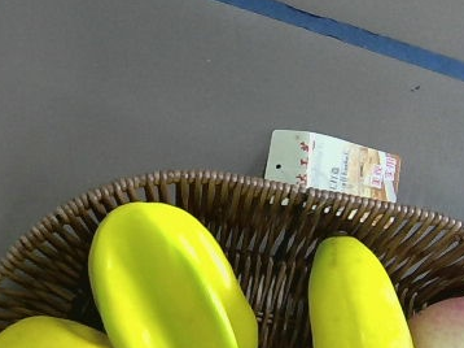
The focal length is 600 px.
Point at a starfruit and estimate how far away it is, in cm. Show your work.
Pixel: (178, 316)
Edge pixels: (110, 338), (236, 277)
Span in the image = √((236 − 110)² + (338 − 277)²) = 140 px
Real span ≈ 6.2 cm
Depth = focal length × real span ÷ span in the image = 600 × 6.2 ÷ 140 = 26.6 cm
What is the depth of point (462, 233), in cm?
28.6
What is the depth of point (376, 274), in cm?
26.8
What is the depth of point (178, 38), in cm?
32.8
